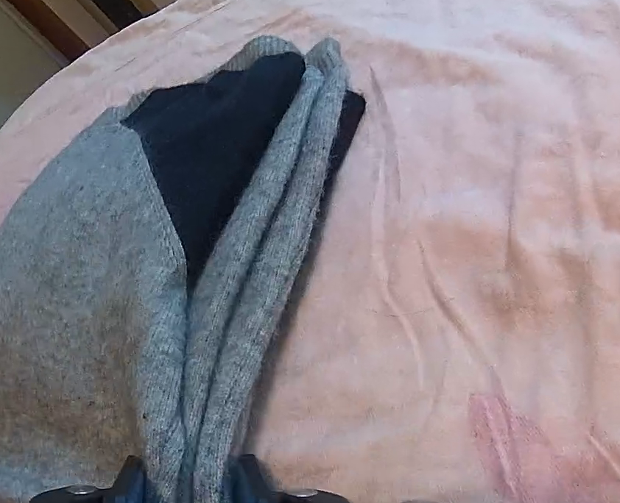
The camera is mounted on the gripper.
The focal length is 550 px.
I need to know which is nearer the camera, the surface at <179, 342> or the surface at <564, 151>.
the surface at <179, 342>
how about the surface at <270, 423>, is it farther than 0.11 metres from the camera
yes
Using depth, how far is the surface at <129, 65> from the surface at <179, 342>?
0.492 metres
